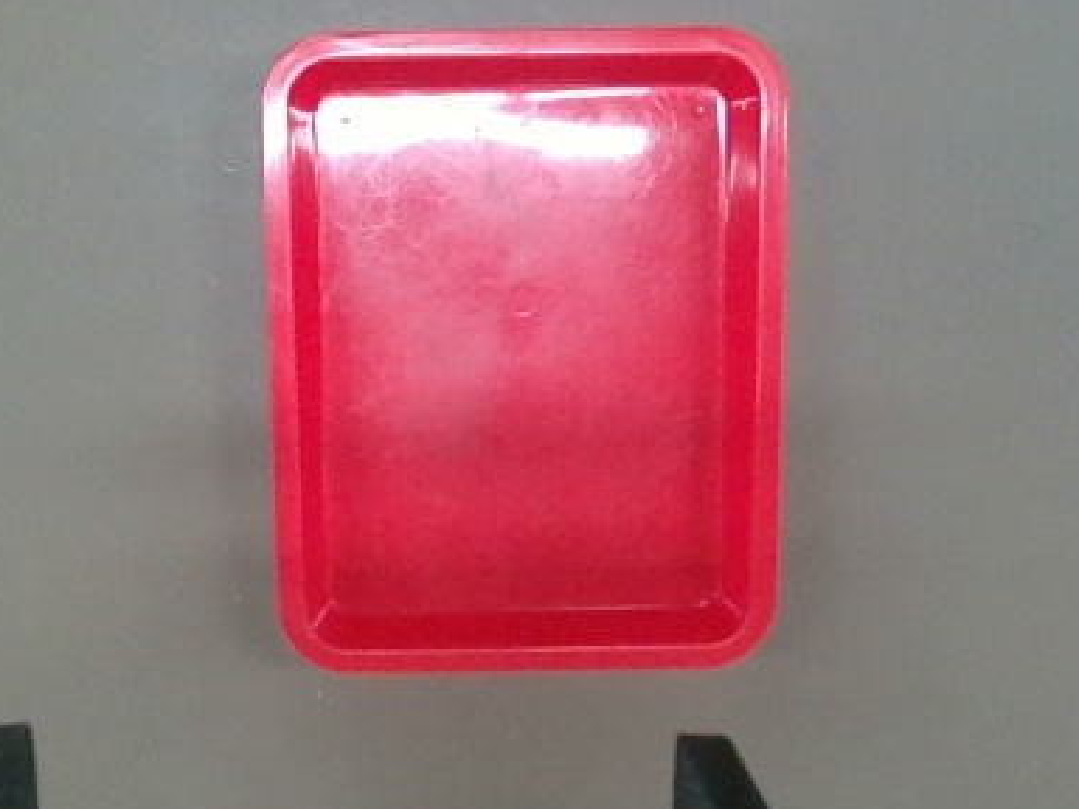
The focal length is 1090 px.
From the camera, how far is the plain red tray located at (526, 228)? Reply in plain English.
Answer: The plain red tray located at (526, 228) is at a depth of 22.7 in.
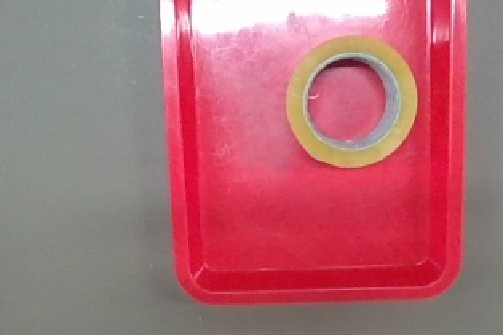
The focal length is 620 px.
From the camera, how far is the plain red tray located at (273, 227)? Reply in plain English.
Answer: The plain red tray located at (273, 227) is at a depth of 23.4 in.
